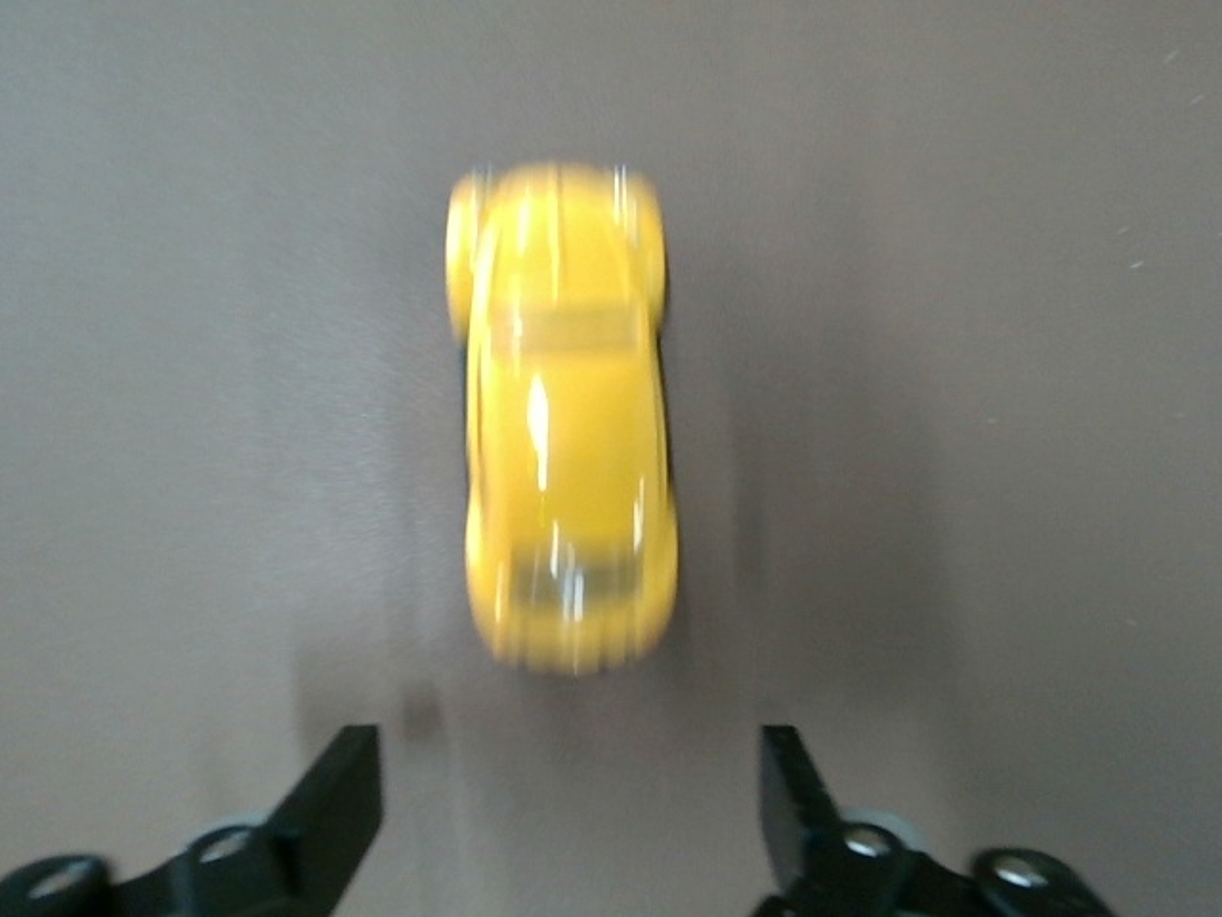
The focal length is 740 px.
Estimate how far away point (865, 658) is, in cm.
18.7
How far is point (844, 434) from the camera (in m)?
0.186
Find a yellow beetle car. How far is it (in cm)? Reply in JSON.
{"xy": [554, 247], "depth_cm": 13.6}
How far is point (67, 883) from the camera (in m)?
0.099
